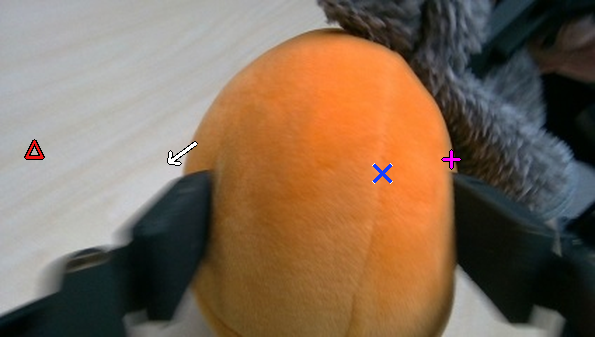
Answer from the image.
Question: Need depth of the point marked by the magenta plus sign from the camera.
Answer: roughly 0.085 m

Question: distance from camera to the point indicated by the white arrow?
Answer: roughly 0.196 m

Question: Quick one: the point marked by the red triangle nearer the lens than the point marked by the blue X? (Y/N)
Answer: N

